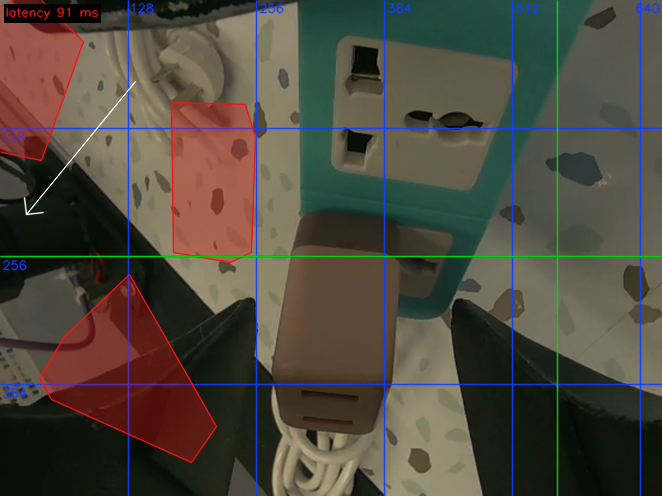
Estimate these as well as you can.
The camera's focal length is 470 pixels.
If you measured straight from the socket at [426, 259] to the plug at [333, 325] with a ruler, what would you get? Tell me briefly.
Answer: Somewhere around 3.7cm.
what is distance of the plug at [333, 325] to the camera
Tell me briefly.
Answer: 9.7cm from the camera.
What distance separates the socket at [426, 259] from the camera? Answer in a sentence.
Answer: The depth is 12.1cm.
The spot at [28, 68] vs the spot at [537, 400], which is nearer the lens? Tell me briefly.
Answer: The spot at [537, 400].
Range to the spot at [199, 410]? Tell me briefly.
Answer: About 9.8cm.
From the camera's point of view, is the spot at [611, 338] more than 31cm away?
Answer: no
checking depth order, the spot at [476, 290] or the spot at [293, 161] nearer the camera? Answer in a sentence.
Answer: The spot at [476, 290] is nearer.
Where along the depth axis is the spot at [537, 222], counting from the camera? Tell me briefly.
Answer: Maybe 18.3cm.
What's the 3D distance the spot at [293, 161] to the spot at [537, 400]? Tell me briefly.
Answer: roughly 20.3cm
